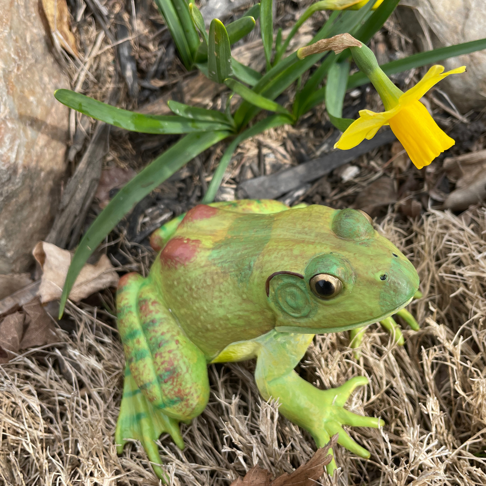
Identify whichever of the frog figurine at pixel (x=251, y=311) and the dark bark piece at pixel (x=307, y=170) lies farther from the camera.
The dark bark piece is farther.

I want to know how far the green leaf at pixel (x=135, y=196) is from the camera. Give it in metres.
0.277m from the camera.

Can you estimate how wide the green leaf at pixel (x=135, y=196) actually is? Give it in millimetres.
roughly 10mm

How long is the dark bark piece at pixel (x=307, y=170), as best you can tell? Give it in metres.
About 0.095m, I think.

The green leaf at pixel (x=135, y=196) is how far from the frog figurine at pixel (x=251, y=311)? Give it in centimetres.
They're about 8.8cm apart.

